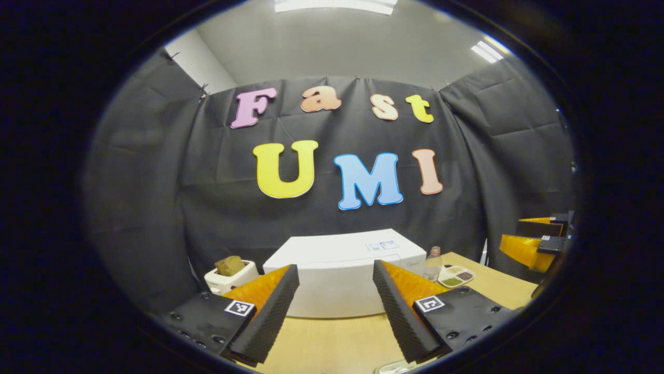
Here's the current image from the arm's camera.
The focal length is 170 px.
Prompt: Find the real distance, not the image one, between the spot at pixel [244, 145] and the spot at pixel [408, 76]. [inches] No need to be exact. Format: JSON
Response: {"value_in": 59}

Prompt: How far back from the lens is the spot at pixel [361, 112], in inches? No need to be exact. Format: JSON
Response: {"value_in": 37}

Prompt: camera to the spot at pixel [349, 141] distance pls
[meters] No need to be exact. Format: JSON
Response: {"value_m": 0.91}

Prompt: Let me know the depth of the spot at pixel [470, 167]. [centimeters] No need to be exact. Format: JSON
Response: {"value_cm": 86}

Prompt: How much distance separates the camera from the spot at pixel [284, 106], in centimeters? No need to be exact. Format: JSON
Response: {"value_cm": 92}

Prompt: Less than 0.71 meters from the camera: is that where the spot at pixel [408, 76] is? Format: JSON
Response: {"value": false}

